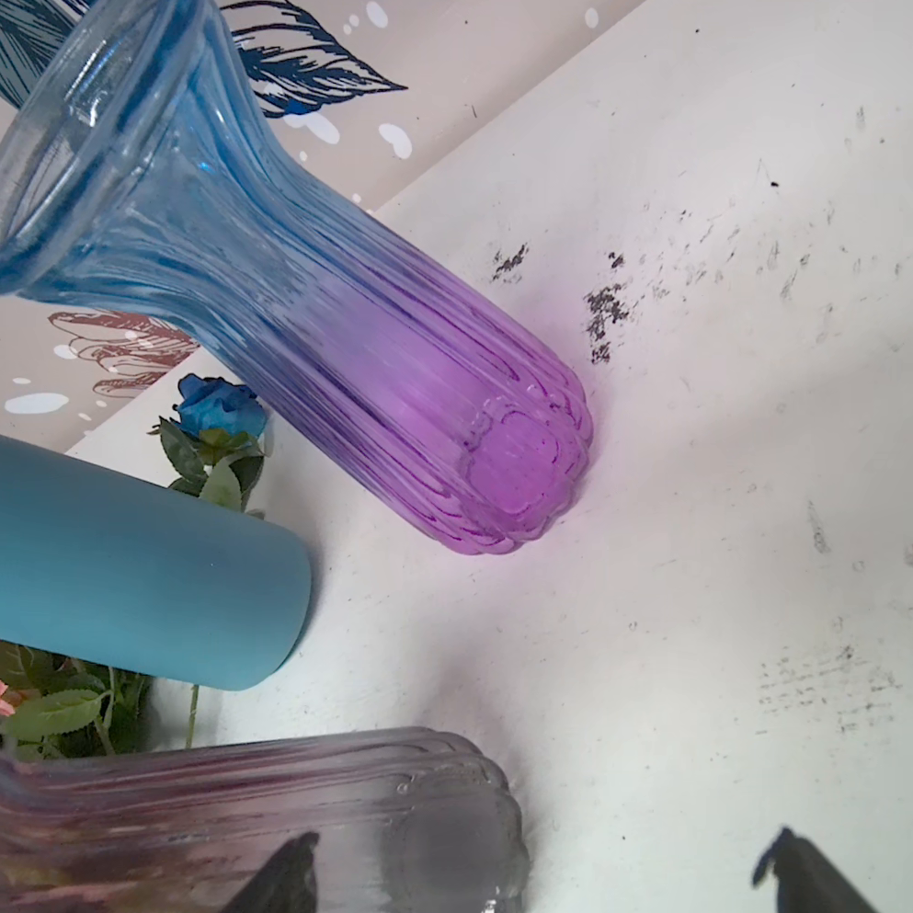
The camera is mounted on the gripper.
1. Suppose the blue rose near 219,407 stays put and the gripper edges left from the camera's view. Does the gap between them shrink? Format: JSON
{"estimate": "yes"}
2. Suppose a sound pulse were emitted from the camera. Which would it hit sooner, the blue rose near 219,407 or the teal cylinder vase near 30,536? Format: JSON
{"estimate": "the teal cylinder vase"}
